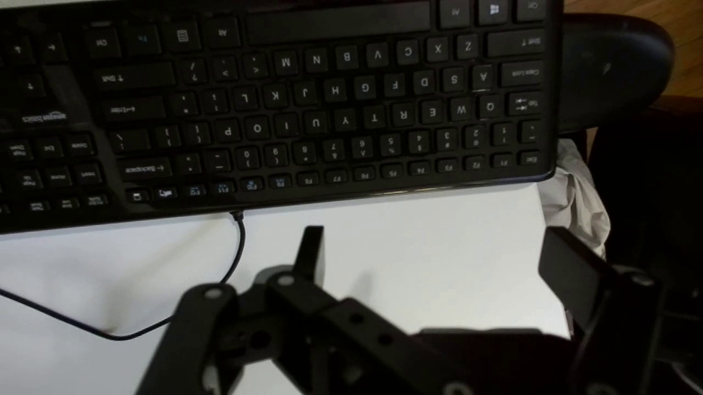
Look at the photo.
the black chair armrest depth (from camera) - 0.340 meters
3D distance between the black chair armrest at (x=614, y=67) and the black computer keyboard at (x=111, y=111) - 0.386 meters
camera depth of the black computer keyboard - 0.253 meters
